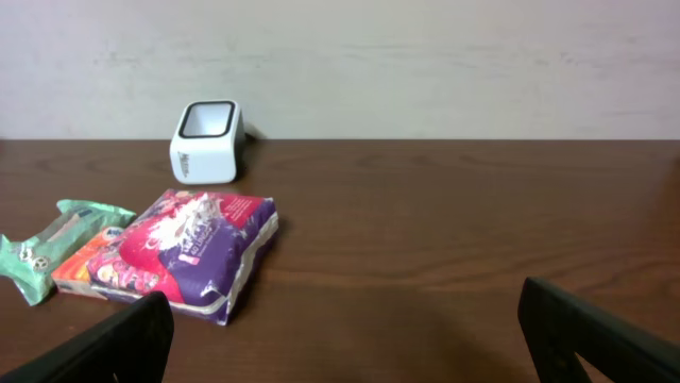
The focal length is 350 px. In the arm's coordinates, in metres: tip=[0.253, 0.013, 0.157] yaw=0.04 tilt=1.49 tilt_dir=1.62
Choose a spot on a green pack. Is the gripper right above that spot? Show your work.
Green pack: pixel (32, 256)
Going straight down, the gripper lands: below the picture
Gap right in the picture ≈ -0.281 m
Gap up in the picture ≈ 0.172 m
Picture right, in the arm's axes = (cos(yaw), sin(yaw)) = (cos(0.04), sin(0.04)) = (0.999, 0.040)
Picture up, in the arm's axes = (-sin(yaw), cos(yaw)) = (-0.040, 0.999)
Move = gap right × picture right + gap up × picture up = -0.281 × (0.999, 0.040) + 0.172 × (-0.040, 0.999) = (-0.288, 0.161) m
Target = tip + move = (0.253, 0.013) + (-0.288, 0.161) = (-0.035, 0.174) m
Length of the move = √((-0.288)² + 0.161²) = 0.330 m
Lined up (within 0.02 m)? 0.330 ≥ 0.02, so no
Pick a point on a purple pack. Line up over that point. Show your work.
Purple pack: pixel (187, 251)
Going straight down, the gripper lands: below the picture
Gap right in the picture ≈ -0.125 m
Gap up in the picture ≈ 0.151 m
Picture right, in the arm's axes = (cos(yaw), sin(yaw)) = (cos(0.04), sin(0.04)) = (0.999, 0.040)
Picture up, in the arm's axes = (-sin(yaw), cos(yaw)) = (-0.040, 0.999)
Move = gap right × picture right + gap up × picture up = -0.125 × (0.999, 0.040) + 0.151 × (-0.040, 0.999) = (-0.131, 0.146) m
Target = tip + move = (0.253, 0.013) + (-0.131, 0.146) = (0.122, 0.159) m
Length of the move = √((-0.131)² + 0.146²) = 0.196 m
Lined up before the move (within 0.02 m)? 0.196 ≥ 0.02, so no
